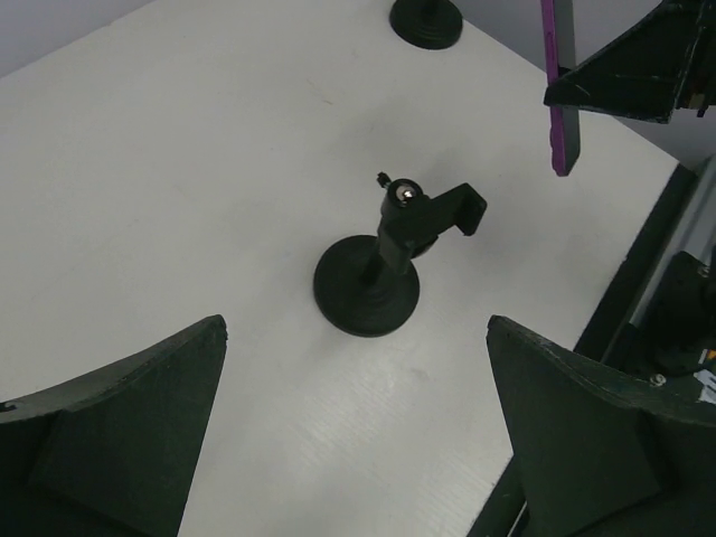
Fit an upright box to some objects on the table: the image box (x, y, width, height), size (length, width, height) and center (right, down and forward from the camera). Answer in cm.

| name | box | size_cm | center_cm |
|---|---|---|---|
| black phone stand | [313, 173, 174, 164] | [10.6, 9.8, 19.0] | [1.9, -1.6, 38.1] |

